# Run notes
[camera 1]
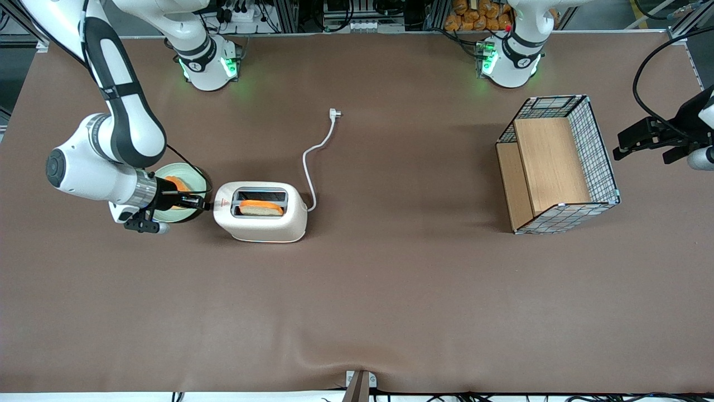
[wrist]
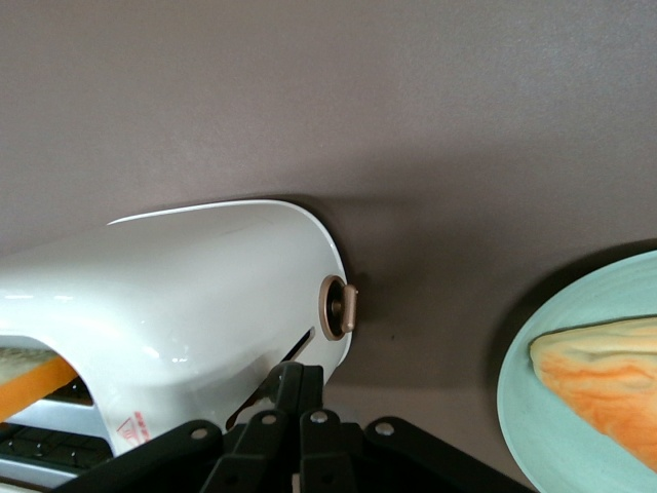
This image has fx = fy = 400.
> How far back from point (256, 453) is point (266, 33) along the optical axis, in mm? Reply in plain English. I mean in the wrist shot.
That's about 159 millimeters.
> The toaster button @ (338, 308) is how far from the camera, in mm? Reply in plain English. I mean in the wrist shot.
The toaster button @ (338, 308) sits about 240 millimeters away.
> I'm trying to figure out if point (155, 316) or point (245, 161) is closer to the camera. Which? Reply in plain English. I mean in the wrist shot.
Point (155, 316) is closer to the camera.
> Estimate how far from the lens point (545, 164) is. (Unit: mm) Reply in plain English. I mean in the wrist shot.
221 millimeters from the camera.
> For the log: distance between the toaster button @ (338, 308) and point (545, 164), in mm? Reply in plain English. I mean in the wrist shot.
It comes to 145 millimeters.
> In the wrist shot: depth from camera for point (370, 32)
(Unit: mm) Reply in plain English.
Around 232 millimeters.
